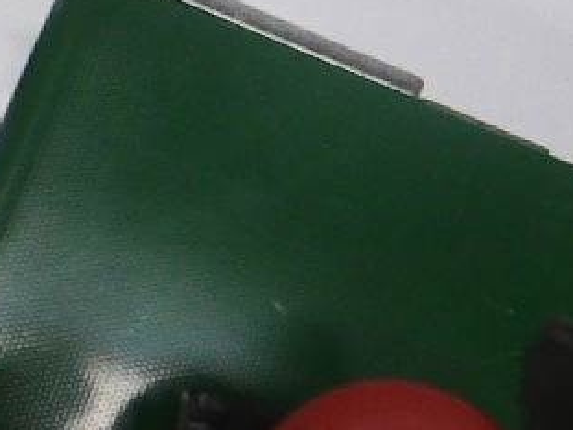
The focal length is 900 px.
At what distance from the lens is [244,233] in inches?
7.10

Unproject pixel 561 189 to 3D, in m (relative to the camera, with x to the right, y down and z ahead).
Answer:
(0.060, -0.006, 0.201)

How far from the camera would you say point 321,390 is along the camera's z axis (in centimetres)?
17.9

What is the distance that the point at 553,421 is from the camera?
0.107m

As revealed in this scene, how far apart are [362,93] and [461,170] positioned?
0.027 metres

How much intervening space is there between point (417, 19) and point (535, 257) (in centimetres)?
11.1

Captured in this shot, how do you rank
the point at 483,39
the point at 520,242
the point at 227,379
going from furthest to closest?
the point at 483,39 → the point at 520,242 → the point at 227,379

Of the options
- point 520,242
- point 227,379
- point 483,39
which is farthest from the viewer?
point 483,39

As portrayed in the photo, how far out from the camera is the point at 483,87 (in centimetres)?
28.3

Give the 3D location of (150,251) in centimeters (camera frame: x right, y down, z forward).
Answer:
(-2.7, 0.7, 17.5)

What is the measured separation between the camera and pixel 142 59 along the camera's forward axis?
7.13 inches

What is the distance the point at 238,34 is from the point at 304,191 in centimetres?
3.6

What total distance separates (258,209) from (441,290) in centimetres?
4.2

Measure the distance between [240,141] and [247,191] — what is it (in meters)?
0.010

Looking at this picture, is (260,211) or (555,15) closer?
(260,211)

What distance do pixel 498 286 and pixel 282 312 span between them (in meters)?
0.047

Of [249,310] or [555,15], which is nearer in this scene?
[249,310]

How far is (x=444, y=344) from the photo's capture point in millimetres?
187

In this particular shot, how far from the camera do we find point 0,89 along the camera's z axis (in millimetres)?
243

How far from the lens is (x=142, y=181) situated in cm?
17.7

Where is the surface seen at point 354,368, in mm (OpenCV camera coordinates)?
(13, 30, 182)

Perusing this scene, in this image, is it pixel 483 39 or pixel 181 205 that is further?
pixel 483 39

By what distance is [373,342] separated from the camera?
18.4cm
